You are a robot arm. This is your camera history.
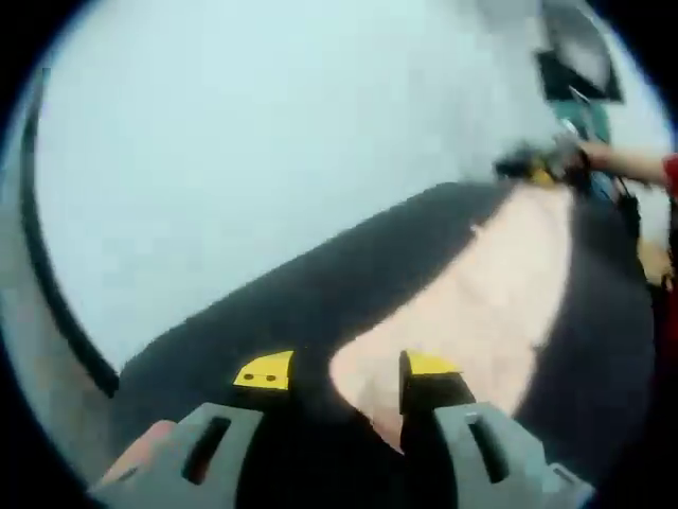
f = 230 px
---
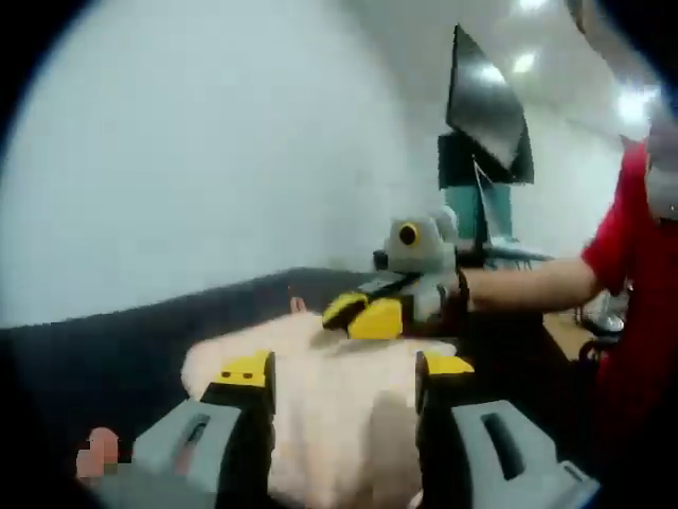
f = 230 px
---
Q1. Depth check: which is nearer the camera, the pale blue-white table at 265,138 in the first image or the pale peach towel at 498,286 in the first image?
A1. The pale peach towel is closer to the camera.

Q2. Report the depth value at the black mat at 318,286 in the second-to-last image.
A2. It's about 0.375 m away.

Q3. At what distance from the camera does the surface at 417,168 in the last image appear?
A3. Estimated at 2.055 m.

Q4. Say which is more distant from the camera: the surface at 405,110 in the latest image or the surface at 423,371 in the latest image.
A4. My answer is the surface at 405,110 in the latest image.

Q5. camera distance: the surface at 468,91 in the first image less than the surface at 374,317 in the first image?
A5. no

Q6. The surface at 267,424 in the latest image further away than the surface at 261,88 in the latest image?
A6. no

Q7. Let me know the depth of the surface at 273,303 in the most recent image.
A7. Approximately 0.419 m.

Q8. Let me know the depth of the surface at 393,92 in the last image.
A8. Close to 1.473 m.

